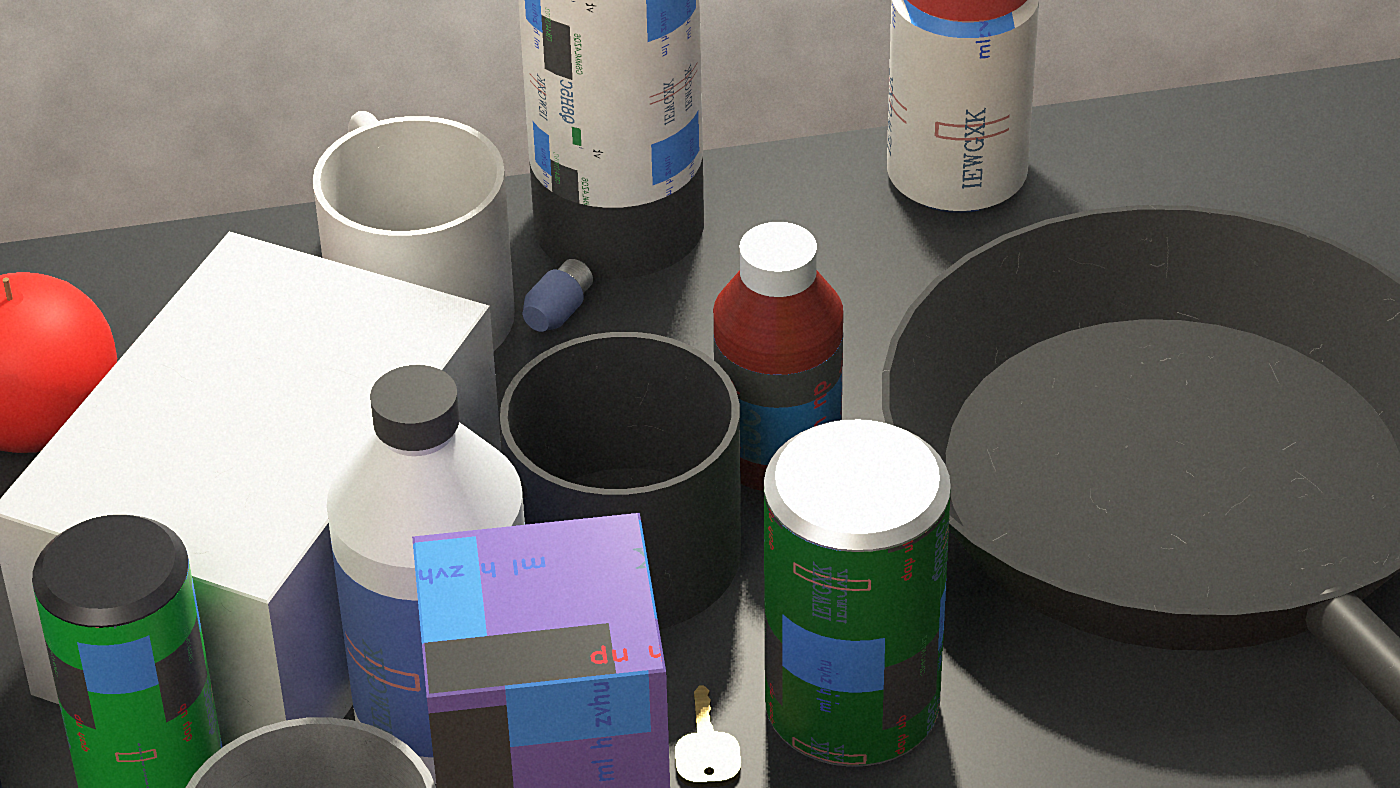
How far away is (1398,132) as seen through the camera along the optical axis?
4.817 ft

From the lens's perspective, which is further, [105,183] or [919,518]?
[105,183]

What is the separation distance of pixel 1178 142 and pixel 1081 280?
135 mm

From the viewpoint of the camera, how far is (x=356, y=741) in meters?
1.101

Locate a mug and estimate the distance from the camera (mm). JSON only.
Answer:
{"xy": [635, 440], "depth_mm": 1297}

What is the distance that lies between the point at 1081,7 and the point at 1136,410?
0.610m

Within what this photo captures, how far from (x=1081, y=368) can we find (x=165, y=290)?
399 millimetres

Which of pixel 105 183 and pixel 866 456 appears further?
pixel 105 183

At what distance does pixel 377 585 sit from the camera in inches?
44.26

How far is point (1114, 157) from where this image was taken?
145.8cm

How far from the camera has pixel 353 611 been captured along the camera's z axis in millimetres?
1146

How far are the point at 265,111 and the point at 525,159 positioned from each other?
0.158m

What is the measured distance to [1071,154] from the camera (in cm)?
146.0

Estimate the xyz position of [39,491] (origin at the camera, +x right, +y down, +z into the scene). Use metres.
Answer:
(-0.240, 0.035, 1.167)

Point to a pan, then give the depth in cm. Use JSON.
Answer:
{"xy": [1169, 427], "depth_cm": 132.0}

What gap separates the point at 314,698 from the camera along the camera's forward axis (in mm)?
1184

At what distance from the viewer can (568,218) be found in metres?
1.387

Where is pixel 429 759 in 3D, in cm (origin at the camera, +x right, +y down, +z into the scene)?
(-10.0, 13.5, 118.1)
